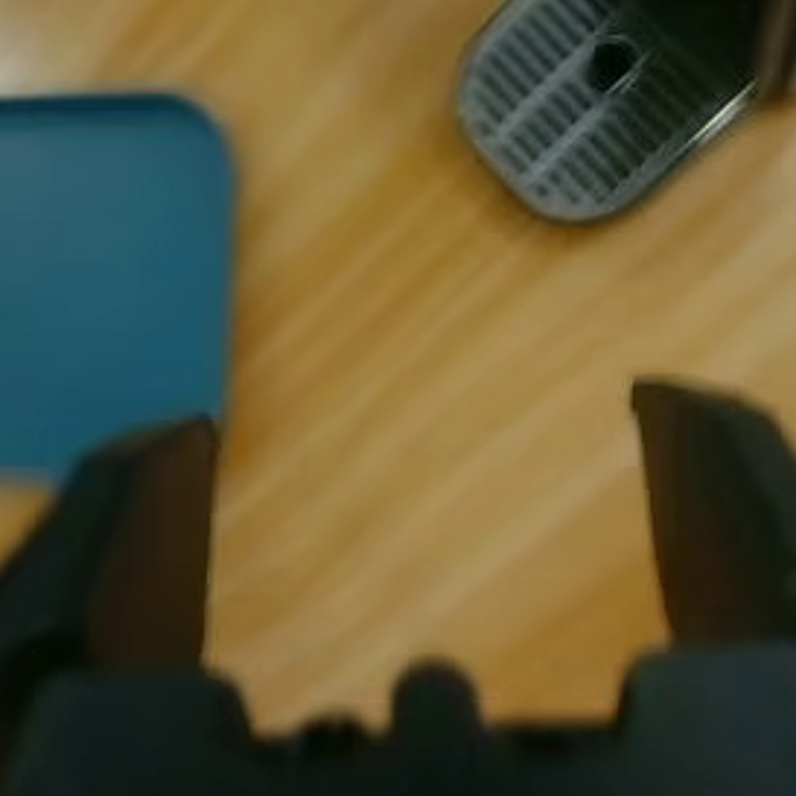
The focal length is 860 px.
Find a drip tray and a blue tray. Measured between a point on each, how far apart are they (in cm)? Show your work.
Drip tray: pixel (587, 100), depth ≈ 29.9 cm
Blue tray: pixel (4, 272), depth ≈ 38.6 cm
Gap across the image ≈ 24.7 cm
Depth gap = 38.6 - 29.9 = 8.7 cm
Distance = √(gap across the image² + depth gap²) = √(24.7² + 8.7²) = 26.2 cm
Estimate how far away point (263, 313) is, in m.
0.357
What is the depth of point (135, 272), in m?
0.369
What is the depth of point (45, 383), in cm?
38.1
